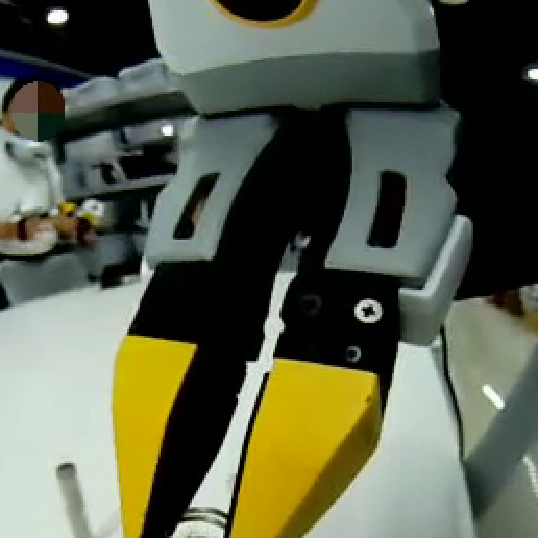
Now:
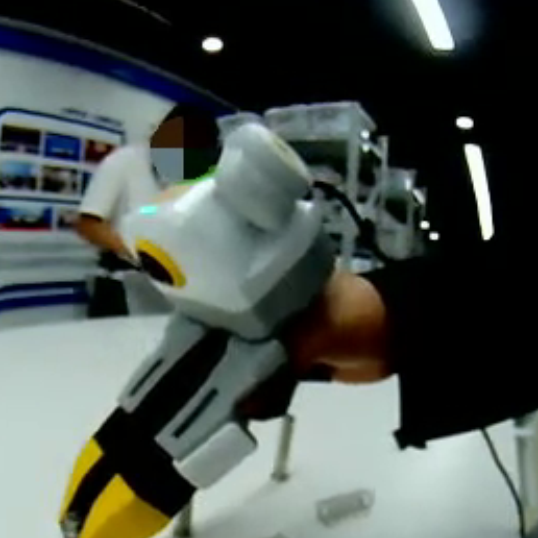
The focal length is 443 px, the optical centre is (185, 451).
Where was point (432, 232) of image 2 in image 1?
hidden
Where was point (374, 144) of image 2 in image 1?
hidden
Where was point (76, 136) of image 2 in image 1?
out of view
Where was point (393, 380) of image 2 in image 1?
hidden
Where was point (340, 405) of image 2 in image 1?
hidden
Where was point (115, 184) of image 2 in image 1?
out of view
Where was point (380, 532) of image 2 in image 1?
hidden
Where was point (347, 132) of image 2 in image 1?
hidden
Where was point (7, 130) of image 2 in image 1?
out of view
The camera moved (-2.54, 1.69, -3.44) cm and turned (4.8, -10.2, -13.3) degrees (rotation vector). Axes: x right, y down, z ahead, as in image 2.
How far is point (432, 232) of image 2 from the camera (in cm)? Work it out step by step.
In image 1: hidden, so can't triangulate
Depth ≈ 330.1 cm
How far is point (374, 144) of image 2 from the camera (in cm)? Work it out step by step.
In image 1: hidden, so can't triangulate
Depth ≈ 195.3 cm
